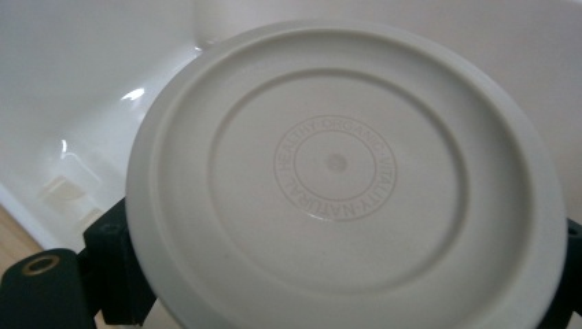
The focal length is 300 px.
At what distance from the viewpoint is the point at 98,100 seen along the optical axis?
16.0 cm

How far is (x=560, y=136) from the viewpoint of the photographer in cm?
11.2

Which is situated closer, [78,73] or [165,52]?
[78,73]

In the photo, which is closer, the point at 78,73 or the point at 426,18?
the point at 426,18

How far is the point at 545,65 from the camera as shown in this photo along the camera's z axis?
0.102 meters

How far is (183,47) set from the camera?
0.616 ft

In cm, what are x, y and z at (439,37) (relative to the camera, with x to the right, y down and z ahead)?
(5.9, -5.0, 11.8)

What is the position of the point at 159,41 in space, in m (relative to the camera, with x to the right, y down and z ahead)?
(-0.076, -0.072, 0.173)

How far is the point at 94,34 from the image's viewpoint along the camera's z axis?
143mm

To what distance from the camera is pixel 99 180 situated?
0.147m

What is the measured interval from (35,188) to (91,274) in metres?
0.110

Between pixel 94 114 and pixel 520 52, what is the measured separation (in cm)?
19.7

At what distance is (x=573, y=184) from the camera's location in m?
0.118

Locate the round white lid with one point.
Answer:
(343, 178)

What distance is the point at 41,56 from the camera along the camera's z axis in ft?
0.425

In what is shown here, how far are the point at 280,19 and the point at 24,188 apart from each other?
0.148 meters

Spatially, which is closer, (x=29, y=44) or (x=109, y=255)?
(x=109, y=255)

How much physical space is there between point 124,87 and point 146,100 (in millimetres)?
14
